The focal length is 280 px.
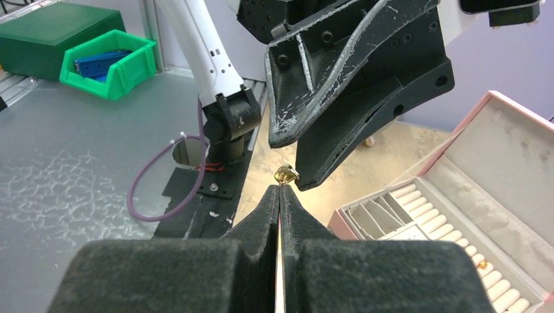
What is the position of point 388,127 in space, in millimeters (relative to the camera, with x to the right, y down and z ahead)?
(266, -85, 711)

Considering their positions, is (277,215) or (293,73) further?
(293,73)

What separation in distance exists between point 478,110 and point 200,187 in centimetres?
44.7

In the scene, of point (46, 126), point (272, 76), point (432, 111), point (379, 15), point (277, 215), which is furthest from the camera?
point (432, 111)

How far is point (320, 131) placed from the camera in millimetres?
170

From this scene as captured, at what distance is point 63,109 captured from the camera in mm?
586

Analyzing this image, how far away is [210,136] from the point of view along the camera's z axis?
1.548 ft

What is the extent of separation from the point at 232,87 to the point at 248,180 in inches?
6.99

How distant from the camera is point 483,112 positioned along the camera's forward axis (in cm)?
39.8

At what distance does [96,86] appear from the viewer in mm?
585

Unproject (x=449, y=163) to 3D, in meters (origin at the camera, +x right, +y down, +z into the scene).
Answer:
(0.266, 0.004, 0.447)

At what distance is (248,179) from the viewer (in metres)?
0.531

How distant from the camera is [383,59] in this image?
6.84 inches

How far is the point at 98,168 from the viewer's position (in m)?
0.494

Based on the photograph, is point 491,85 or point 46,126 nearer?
point 46,126

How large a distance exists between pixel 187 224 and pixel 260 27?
1.018 feet

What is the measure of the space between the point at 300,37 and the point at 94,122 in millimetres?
565
